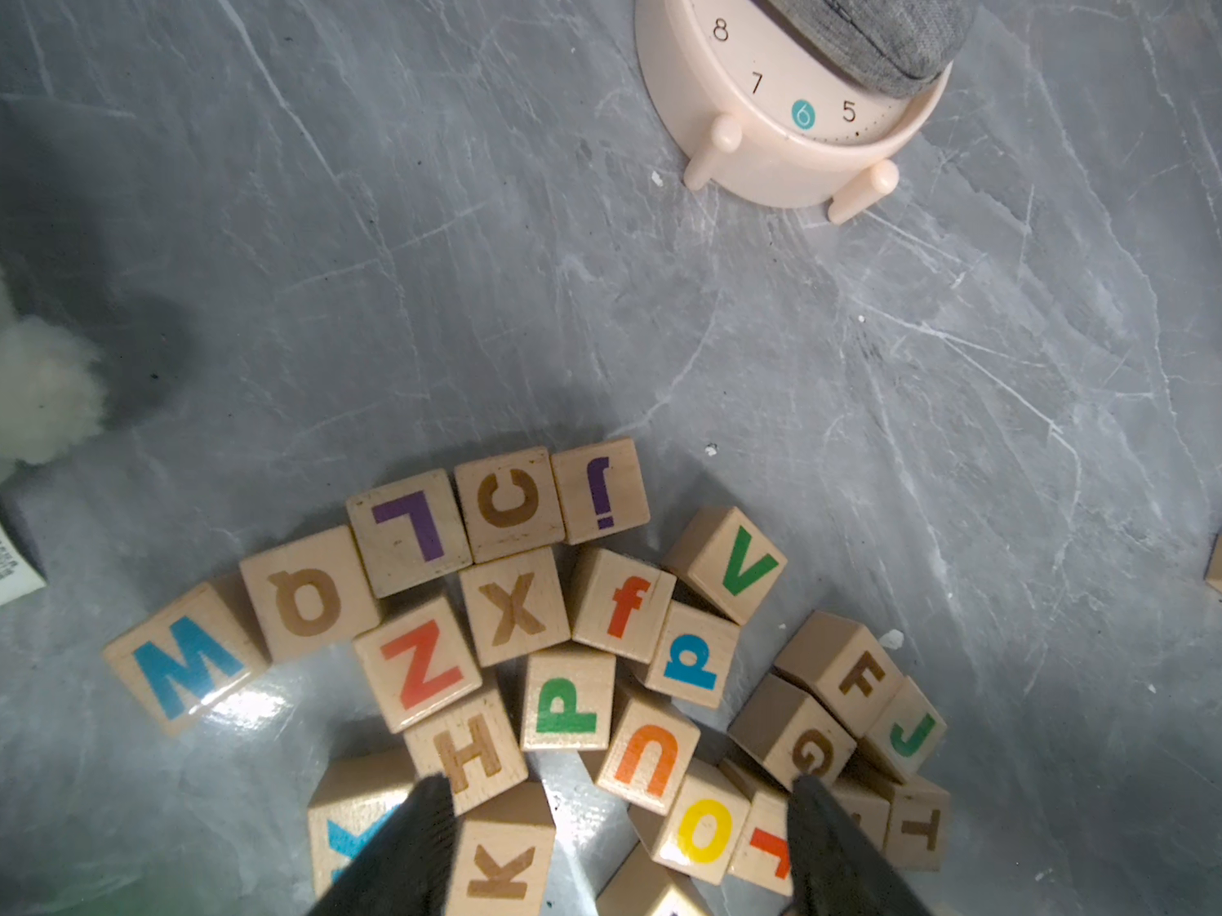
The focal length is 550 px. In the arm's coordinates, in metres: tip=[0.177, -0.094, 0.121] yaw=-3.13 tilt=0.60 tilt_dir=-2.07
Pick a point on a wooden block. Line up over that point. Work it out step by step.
Wooden block: at (189, 658)
Going straight down, the gripper lands at: (547, 677)
Error right in the picture ≈ -0.095 m
Error up in the picture ≈ 0.013 m
Picture right, in the arm's axes = (cos(yaw), sin(yaw)) = (cos(-3.13), sin(-3.13)) = (-1.000, -0.012)
Picture up, in the arm's axes = (-sin(yaw), cos(yaw)) = (0.012, -1.000)
Move = error right × picture right + error up × picture up = -0.095 × (-1.000, -0.012) + 0.013 × (0.012, -1.000) = (0.095, -0.012) m
Goal = tip + move = (0.177, -0.094) + (0.095, -0.012) = (0.272, -0.106) m
Length of the move = √(0.095² + (-0.012)²) = 0.096 m
Lined up already (within 0.02 m)? 0.096 ≥ 0.02, so no
